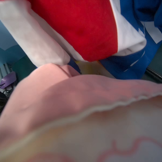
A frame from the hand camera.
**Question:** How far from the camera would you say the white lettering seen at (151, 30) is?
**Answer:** 265 millimeters

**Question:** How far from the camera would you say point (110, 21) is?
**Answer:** 110 millimeters

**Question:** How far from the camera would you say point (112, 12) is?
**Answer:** 105 millimeters

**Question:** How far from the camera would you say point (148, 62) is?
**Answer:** 303 millimeters

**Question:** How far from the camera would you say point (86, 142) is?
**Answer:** 70 millimeters

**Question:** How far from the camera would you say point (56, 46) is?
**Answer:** 132 millimeters

